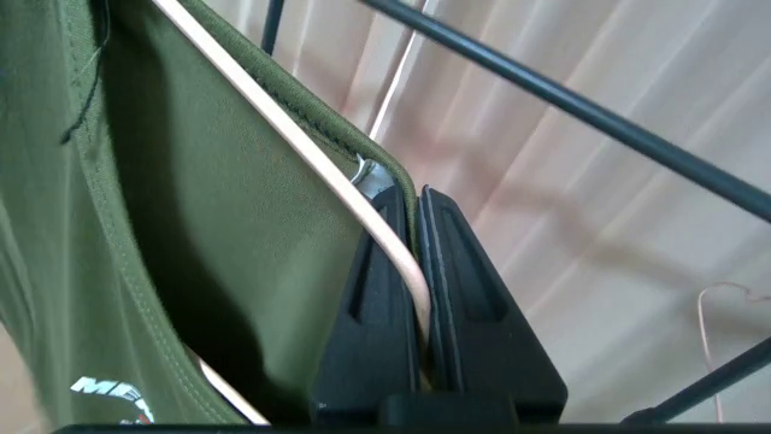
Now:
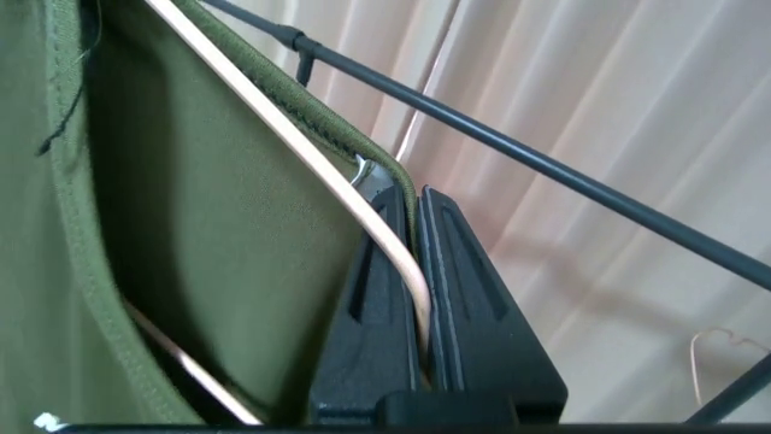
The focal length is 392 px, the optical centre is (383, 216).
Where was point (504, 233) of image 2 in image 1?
[503, 180]
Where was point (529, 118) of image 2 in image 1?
[541, 49]
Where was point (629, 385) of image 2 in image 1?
[626, 337]
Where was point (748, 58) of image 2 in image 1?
out of view
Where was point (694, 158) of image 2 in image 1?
[729, 95]
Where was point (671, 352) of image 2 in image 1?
[674, 305]
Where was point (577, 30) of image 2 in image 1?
out of view
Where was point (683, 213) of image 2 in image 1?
[707, 159]
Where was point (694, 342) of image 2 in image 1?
[702, 297]
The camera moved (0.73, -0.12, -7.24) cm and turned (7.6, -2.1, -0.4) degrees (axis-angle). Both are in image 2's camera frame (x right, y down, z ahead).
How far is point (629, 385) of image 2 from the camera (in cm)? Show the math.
Match in image 1: (626, 337)
Lens distortion: small
Corrected for the turn = (626, 337) rotated by (-7.6, 2.1, 0.4) degrees = (659, 403)
Parallax in x = 659 - 629 = 30 px
Pixels from centre = 659 - 383 = 276 px
Depth = (focal length * move right - pixels from centre * move ahead) / parallax = (392 * 0.73 - 276 * (-7.24)) / 30 = (286.16 - (-1998.24)) / 30 = 2284.4 / 30 = 76.1 cm
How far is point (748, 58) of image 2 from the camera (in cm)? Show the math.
Match in image 1: out of view, so can't triangulate
Depth ~ 52.1 cm
